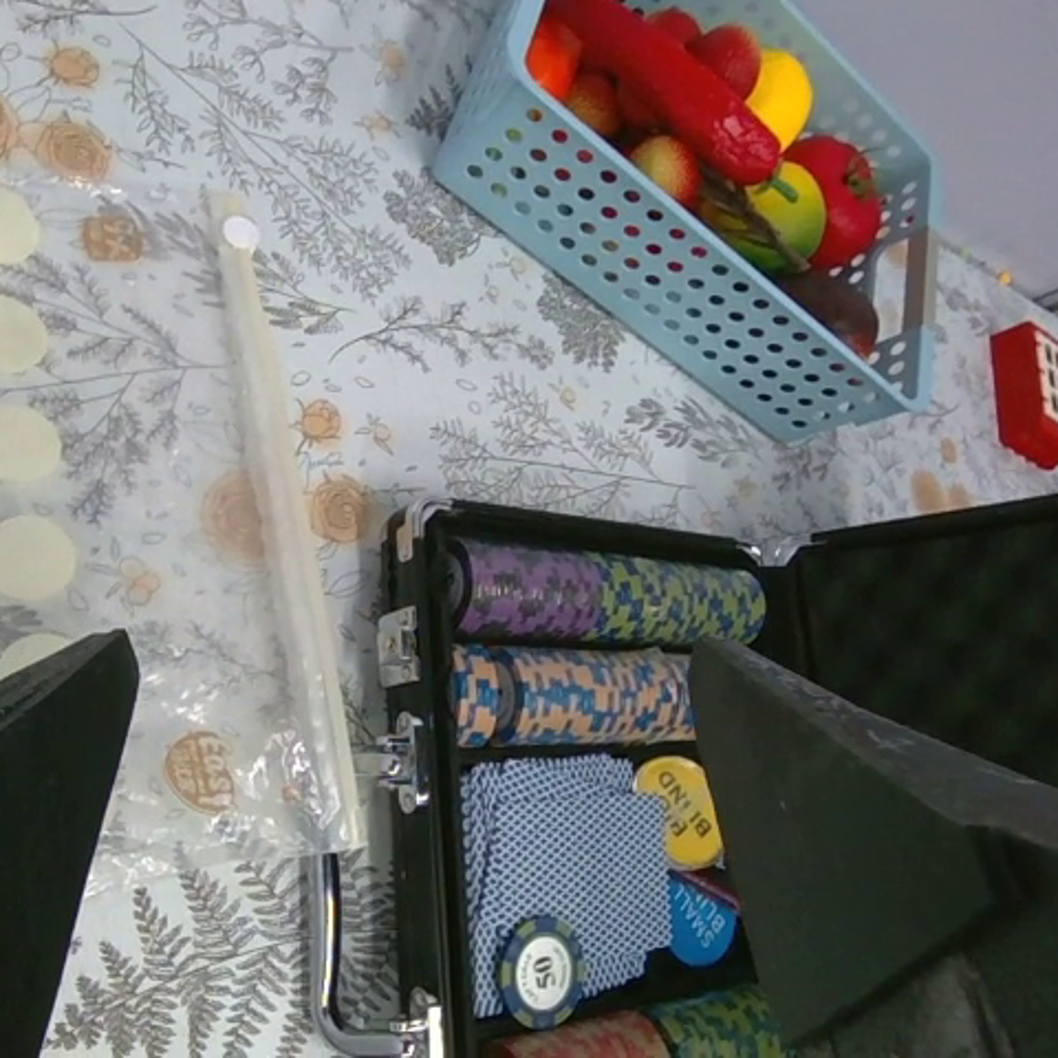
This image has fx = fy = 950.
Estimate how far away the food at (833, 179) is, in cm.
56.7
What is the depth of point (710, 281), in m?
0.466
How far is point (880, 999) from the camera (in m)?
0.087
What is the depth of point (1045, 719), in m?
0.417
